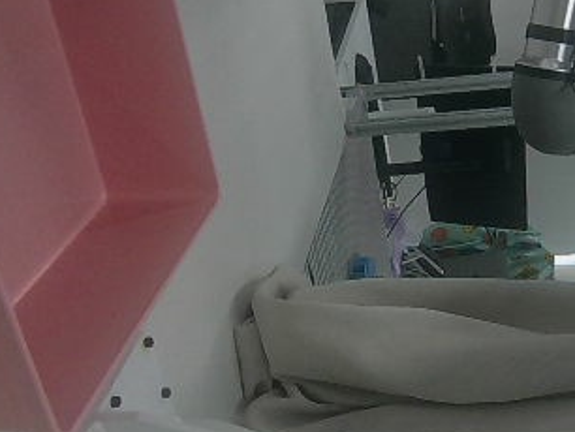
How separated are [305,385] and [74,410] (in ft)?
1.94

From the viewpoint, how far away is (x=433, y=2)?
9.980 feet

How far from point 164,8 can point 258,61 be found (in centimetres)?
57.5

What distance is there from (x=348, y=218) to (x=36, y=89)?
3.903 ft

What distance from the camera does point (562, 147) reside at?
1304 mm

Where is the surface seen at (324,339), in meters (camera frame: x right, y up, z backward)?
(0.043, -0.146, -1.029)

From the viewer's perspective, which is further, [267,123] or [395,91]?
[395,91]

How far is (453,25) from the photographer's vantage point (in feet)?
9.86

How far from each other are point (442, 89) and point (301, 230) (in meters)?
0.80

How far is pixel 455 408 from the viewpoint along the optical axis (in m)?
1.03

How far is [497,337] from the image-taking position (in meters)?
1.03

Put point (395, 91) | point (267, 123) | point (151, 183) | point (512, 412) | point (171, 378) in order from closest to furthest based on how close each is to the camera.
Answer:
1. point (151, 183)
2. point (171, 378)
3. point (512, 412)
4. point (267, 123)
5. point (395, 91)

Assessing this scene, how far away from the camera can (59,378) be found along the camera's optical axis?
546 mm

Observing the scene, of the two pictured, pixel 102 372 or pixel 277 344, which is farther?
pixel 277 344

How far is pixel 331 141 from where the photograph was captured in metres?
1.71

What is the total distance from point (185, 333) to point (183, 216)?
23.6cm

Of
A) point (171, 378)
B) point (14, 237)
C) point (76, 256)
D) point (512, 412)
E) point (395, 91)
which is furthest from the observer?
point (395, 91)

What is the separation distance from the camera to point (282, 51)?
4.619 feet

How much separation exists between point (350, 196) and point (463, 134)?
784 millimetres

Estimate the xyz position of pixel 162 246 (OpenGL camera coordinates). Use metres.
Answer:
(-0.095, -0.024, -0.686)

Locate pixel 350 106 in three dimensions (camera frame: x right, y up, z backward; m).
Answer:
(0.148, 0.260, -2.045)

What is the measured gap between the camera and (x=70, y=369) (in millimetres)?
554

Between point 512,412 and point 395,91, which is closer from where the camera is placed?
point 512,412
